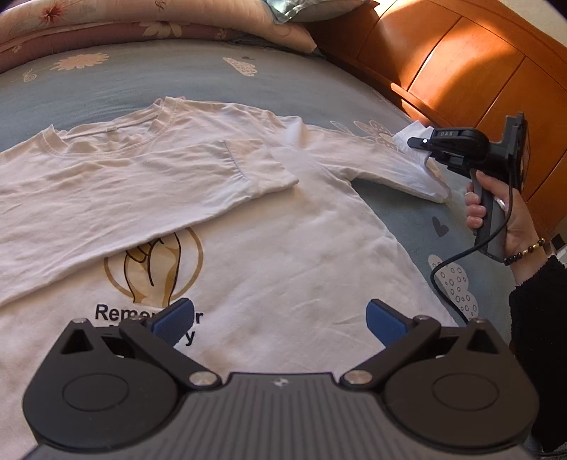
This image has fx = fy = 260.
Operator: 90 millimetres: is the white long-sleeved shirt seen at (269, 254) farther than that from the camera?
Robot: yes
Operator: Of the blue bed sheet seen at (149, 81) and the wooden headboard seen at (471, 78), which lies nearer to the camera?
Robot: the blue bed sheet
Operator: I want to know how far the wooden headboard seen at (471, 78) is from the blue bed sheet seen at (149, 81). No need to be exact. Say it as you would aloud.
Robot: eight hundred thirty-five millimetres
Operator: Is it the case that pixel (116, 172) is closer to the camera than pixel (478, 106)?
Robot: yes
